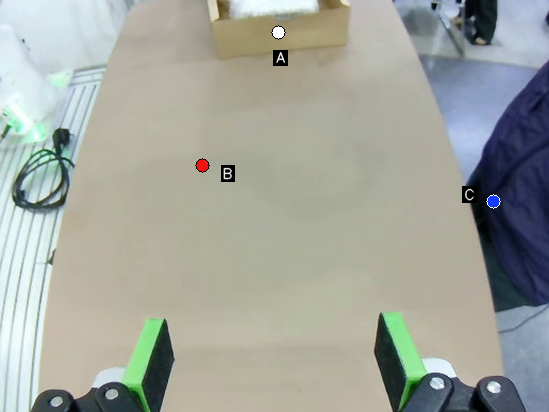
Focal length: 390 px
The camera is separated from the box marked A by twenty-five inches.
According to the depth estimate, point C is twenty-four inches from the camera.
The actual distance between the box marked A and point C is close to nineteen inches.
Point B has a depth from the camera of twenty-two inches.
